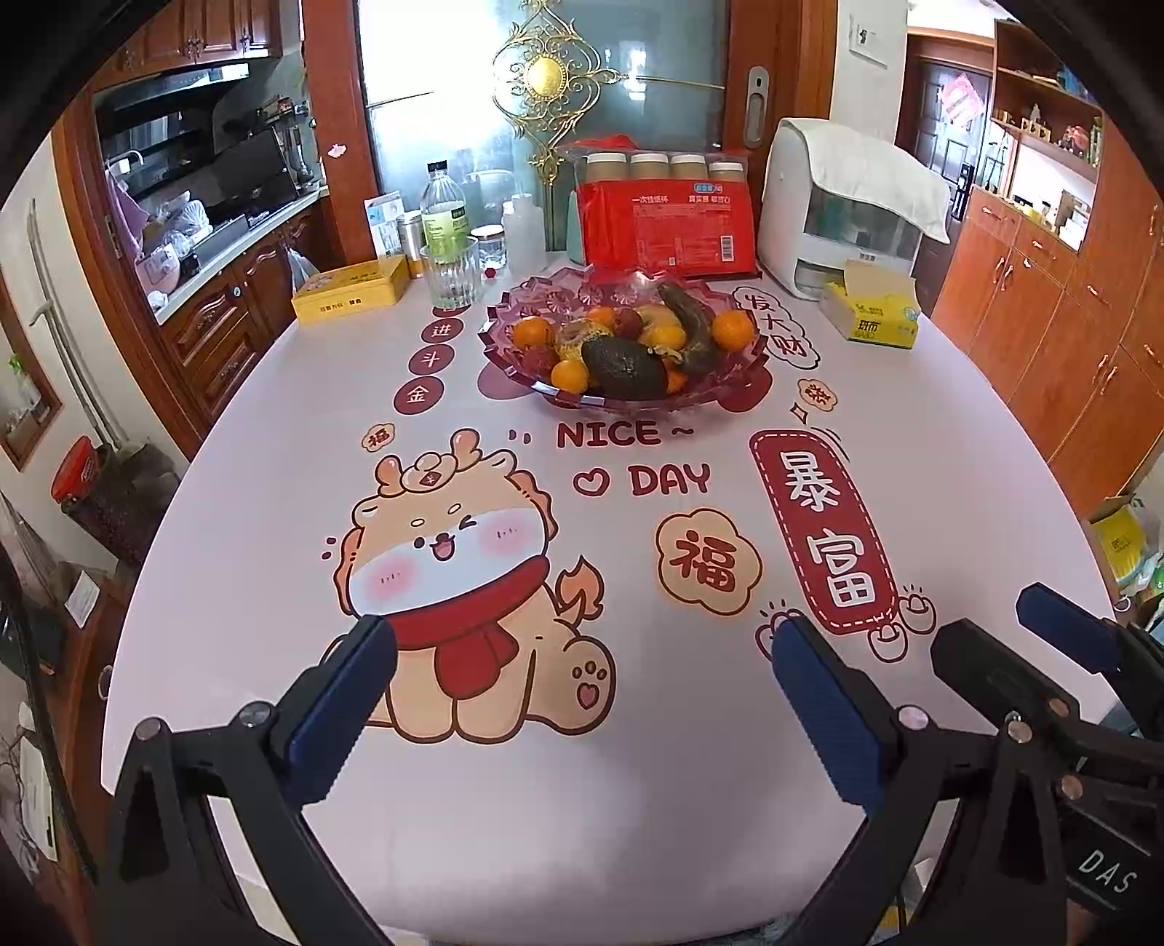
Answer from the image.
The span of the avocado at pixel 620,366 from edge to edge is sixty-six millimetres.
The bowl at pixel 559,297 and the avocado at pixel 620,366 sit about one hundred seventy-eight millimetres from each other.
